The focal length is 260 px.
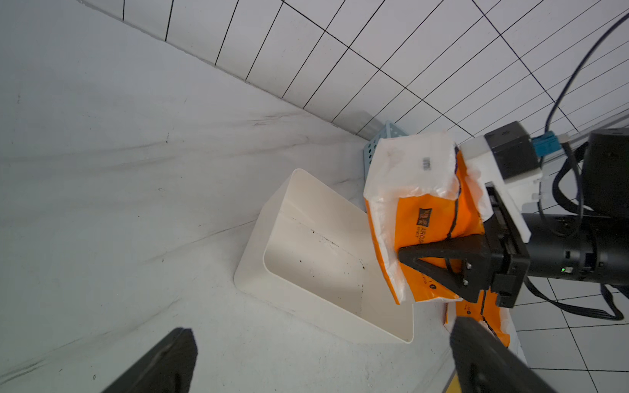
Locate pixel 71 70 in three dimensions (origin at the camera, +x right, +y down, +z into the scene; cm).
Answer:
(-28.3, -13.8, 29.1)

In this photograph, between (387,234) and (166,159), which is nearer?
(387,234)

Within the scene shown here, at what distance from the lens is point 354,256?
1.445ft

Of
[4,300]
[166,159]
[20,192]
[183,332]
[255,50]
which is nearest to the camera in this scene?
[183,332]

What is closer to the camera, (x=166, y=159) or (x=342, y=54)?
(x=166, y=159)

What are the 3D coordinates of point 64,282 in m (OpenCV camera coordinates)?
(-0.218, 0.070, 0.221)

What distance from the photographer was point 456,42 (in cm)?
45.9

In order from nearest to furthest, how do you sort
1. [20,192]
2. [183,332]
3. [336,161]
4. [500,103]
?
[183,332]
[20,192]
[336,161]
[500,103]

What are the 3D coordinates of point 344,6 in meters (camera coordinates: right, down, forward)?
(0.047, -0.275, 0.392)

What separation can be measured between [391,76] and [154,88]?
0.413 meters

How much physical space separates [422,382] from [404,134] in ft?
1.395

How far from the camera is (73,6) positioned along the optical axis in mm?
323

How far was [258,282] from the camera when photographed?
27.0cm

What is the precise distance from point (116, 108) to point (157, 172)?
8.9 centimetres

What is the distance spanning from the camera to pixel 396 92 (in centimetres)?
53.8

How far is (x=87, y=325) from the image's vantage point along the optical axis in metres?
0.220

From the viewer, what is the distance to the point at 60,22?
304 millimetres

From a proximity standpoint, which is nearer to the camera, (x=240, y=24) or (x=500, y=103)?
(x=240, y=24)

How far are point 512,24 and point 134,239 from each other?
0.636 m

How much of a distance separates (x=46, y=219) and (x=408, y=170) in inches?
12.63

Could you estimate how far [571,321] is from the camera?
641mm

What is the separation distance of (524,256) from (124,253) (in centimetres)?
34.8

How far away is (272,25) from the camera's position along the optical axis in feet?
1.324
